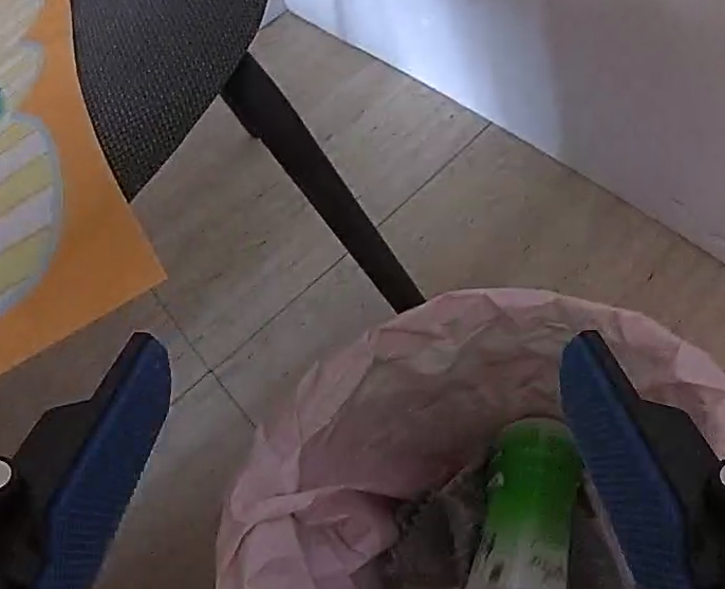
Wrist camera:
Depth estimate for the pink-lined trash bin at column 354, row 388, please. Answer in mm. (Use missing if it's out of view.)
361 mm
